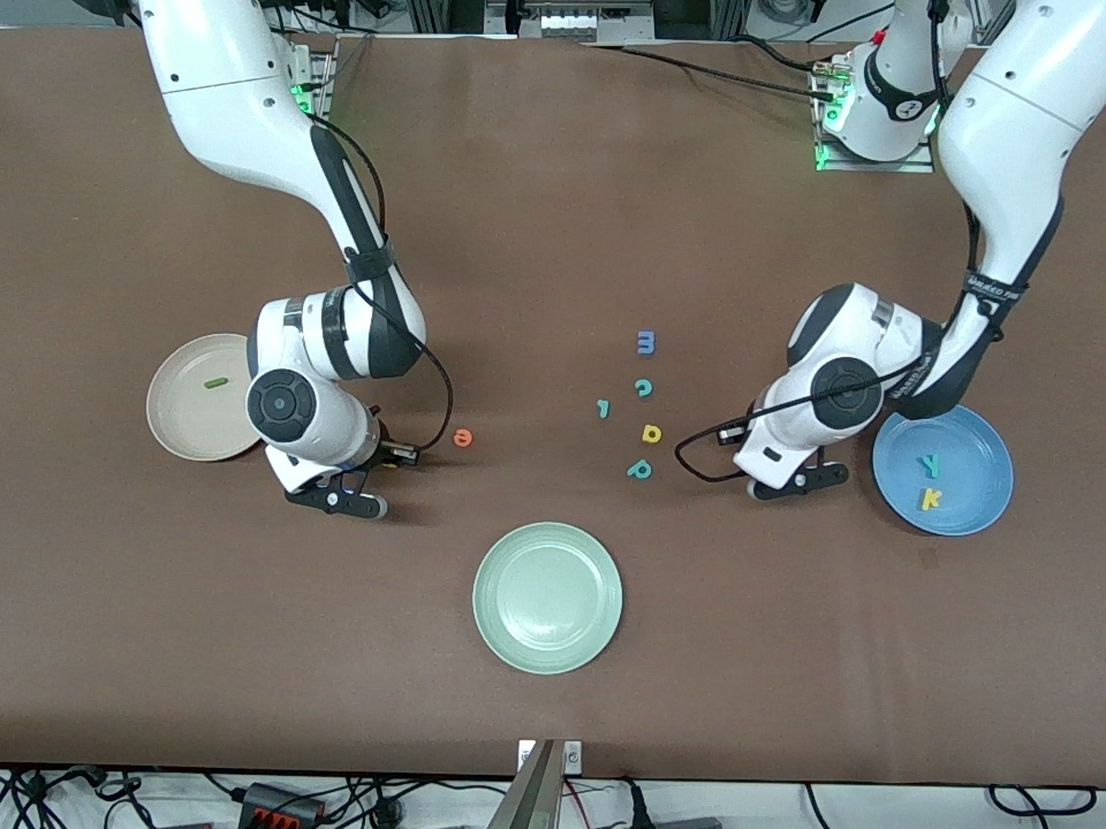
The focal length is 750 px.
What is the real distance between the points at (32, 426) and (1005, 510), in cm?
141.0
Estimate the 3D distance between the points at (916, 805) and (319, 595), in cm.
82.4
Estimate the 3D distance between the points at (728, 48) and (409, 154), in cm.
59.9
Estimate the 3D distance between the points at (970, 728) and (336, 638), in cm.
84.3
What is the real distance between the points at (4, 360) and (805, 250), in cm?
125.7
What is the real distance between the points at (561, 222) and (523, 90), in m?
0.269
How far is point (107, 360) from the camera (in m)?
1.149
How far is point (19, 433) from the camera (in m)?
1.111
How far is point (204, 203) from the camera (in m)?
1.238
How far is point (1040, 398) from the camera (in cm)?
112.7
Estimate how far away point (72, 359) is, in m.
1.146
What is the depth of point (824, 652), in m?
1.006
